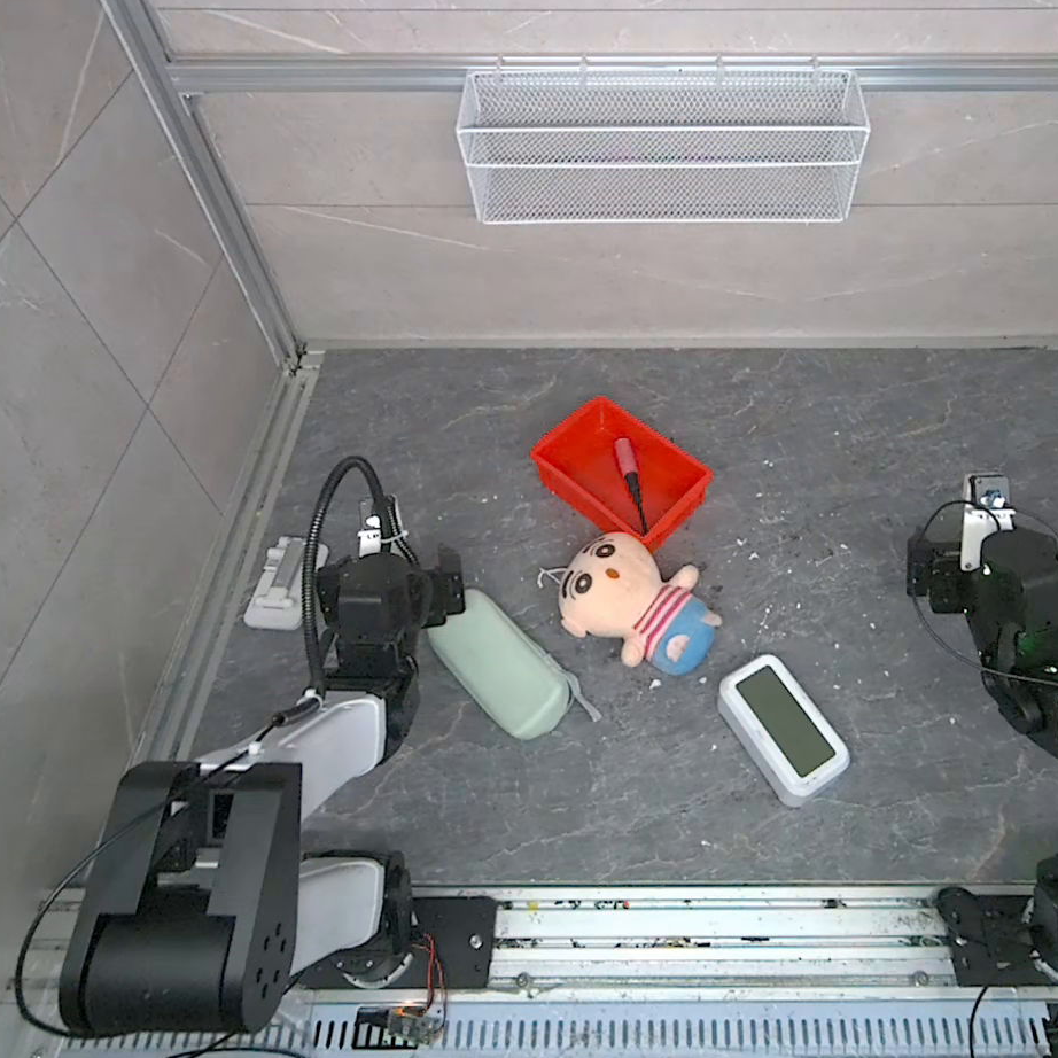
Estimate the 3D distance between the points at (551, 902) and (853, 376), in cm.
76.1
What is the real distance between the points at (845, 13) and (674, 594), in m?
0.653
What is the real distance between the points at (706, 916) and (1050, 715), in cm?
37.3
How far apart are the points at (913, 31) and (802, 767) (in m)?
0.779
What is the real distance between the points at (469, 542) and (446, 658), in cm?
16.5
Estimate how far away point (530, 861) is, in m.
0.798
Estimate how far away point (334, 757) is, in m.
0.574
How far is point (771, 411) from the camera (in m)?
1.163
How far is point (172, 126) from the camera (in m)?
0.962
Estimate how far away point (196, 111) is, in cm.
98.1
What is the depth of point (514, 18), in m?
0.905
